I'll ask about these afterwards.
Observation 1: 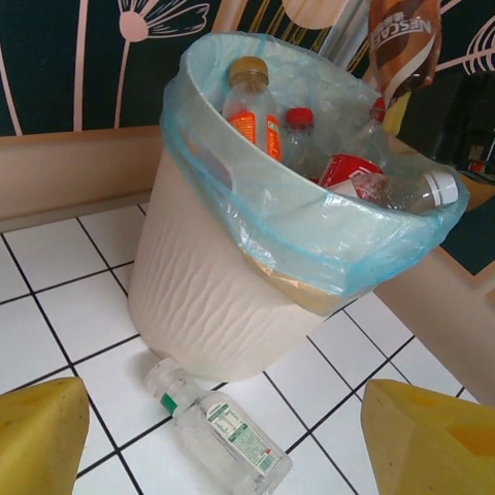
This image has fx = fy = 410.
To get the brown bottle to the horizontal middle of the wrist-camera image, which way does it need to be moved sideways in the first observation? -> Left
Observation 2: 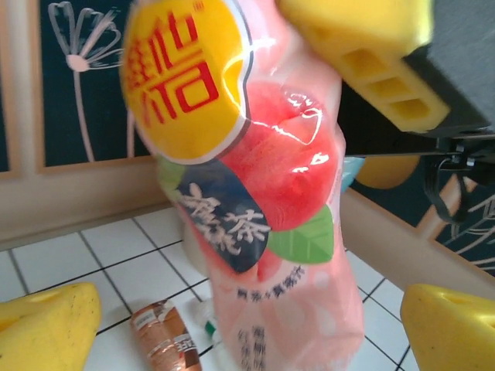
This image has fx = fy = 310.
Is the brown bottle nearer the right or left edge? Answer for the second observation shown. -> Left
